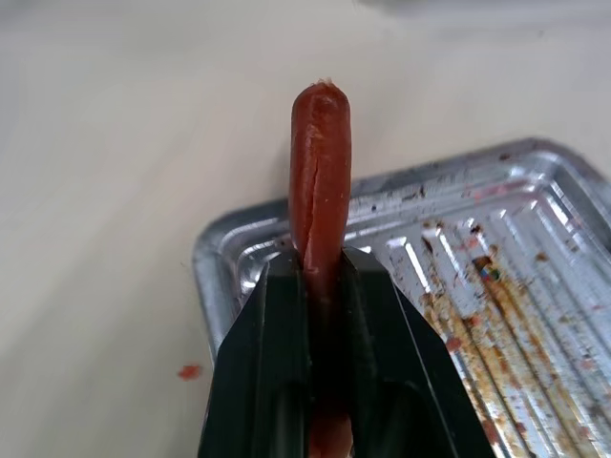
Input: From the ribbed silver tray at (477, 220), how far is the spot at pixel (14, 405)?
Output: 14.6 cm
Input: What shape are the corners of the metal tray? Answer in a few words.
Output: Rounded
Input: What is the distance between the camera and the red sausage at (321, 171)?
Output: 8.6 cm
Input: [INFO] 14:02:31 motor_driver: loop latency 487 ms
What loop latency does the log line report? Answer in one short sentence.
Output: The log line reports a loop latency of 487 ms.
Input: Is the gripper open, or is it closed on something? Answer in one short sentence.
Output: The gripper is closed on a sausage.
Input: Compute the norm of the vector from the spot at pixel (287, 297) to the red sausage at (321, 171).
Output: 3.1 cm
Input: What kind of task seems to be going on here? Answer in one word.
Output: Cooking
